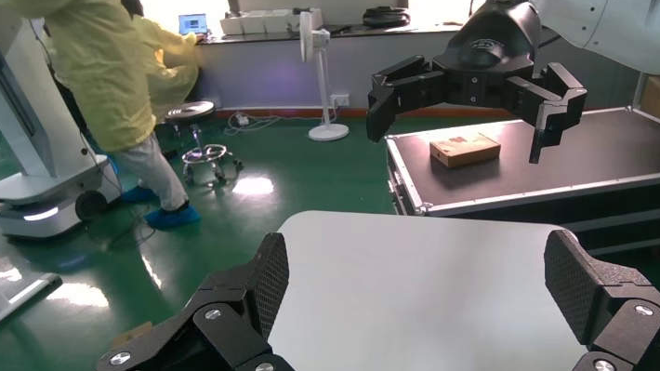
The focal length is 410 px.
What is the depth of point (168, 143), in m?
3.176
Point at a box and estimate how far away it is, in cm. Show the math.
Location: (458, 151)
Opposite edges: (431, 154), (499, 144)
Size in pixels = √((499 − 431)² + (154 − 144)²) = 69 px
True size ≈ 26.3 cm
Depth = focal length × true size / size in pixels = 410 × 26.3 / 69 = 156.3 cm
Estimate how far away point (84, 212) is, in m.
2.201
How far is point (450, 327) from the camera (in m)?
0.586
